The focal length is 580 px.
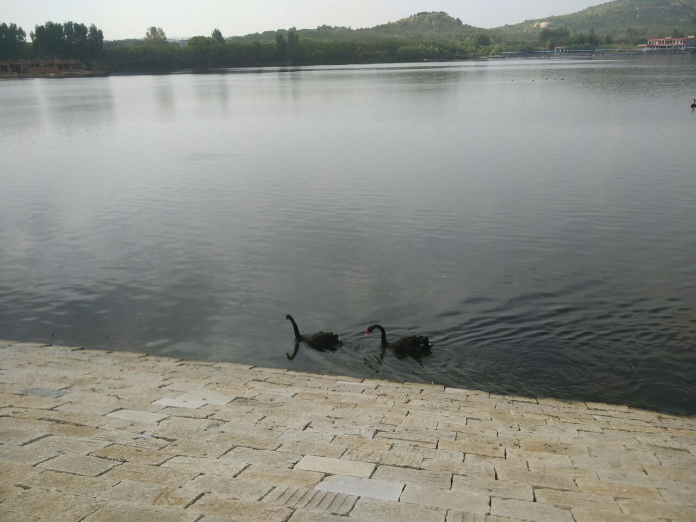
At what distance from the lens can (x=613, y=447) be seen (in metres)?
7.99

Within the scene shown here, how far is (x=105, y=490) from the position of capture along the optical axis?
20.7 feet

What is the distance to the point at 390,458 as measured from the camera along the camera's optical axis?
289 inches

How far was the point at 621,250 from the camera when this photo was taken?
18703 millimetres

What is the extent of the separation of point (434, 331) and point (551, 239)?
26.0 ft

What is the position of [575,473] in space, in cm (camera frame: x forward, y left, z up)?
(702, -272, -256)

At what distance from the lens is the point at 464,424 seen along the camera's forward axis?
8.84 metres

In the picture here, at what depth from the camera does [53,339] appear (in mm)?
14602

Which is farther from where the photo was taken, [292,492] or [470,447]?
[470,447]

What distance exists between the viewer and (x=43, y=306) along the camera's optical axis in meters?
16.5

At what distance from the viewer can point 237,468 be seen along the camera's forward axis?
22.8ft

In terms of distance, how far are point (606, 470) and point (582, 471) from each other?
0.31 meters

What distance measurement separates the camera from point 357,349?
13602 millimetres

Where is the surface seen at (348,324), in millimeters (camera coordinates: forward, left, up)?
(14750, -7, -1599)

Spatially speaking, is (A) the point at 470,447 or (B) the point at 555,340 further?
(B) the point at 555,340

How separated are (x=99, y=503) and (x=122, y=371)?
5929mm

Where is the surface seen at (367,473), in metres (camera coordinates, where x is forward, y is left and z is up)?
(6.87, -0.23, -2.49)

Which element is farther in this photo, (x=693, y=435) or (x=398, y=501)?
(x=693, y=435)

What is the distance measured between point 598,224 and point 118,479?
19.3 metres

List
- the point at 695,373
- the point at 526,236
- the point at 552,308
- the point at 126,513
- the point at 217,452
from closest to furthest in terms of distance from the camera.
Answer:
the point at 126,513 → the point at 217,452 → the point at 695,373 → the point at 552,308 → the point at 526,236

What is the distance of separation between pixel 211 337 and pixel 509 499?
9.55 meters

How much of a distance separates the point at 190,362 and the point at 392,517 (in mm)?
8016

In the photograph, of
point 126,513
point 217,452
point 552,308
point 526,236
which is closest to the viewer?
point 126,513
